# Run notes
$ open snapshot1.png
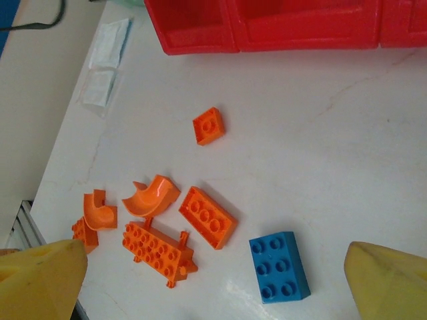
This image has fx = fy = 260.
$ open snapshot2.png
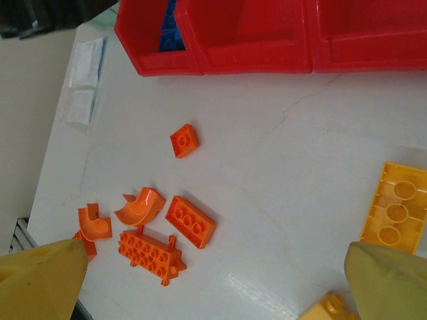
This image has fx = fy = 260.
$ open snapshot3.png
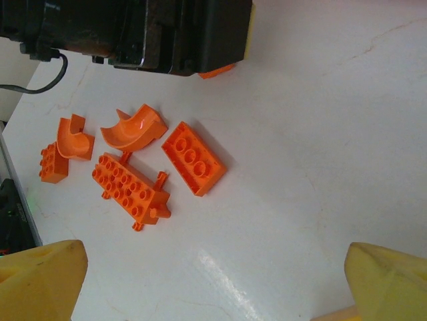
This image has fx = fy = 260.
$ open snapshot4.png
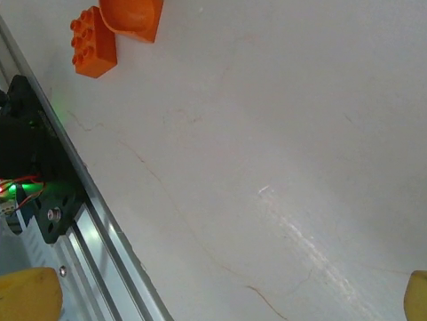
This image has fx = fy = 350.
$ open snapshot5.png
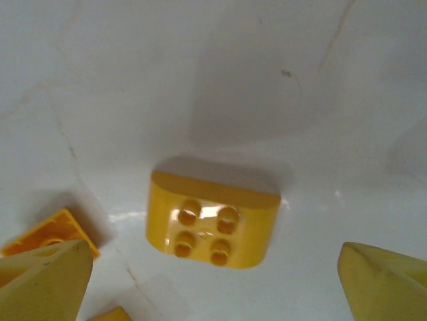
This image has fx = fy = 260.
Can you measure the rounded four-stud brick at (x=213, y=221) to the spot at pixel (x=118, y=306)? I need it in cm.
Roughly 9.7 cm
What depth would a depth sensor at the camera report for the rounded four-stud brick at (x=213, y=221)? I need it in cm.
Roughly 11.2 cm
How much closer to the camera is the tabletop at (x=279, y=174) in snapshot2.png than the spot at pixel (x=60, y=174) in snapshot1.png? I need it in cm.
27.5 cm
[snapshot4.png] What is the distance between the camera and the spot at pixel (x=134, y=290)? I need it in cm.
Roughly 25.7 cm
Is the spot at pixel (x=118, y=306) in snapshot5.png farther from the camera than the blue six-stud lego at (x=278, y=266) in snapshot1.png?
No
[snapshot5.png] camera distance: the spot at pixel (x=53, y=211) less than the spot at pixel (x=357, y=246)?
No
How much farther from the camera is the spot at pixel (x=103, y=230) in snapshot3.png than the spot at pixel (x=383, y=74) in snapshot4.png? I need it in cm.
12.4 cm
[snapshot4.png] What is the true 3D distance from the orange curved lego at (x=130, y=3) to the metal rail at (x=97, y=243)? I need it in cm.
Roughly 19.0 cm
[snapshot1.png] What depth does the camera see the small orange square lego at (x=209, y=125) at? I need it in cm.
Roughly 28.5 cm
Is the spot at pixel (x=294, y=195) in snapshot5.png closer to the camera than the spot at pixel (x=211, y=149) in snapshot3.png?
Yes
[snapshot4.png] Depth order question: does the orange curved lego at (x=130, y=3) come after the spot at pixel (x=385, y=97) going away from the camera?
Yes
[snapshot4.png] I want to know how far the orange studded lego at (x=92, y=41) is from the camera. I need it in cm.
Roughly 28.2 cm
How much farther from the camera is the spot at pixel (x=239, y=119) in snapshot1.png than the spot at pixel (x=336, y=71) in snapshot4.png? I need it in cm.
10.3 cm
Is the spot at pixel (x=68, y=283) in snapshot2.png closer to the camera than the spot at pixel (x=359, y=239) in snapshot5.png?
Yes
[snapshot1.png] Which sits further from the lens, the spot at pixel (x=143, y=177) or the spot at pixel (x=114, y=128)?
The spot at pixel (x=114, y=128)
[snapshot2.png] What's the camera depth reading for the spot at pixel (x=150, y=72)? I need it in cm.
Roughly 34.4 cm
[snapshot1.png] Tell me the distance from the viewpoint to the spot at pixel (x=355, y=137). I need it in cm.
Roughly 19.9 cm
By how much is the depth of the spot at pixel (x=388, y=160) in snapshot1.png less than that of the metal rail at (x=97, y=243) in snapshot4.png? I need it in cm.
10.9 cm
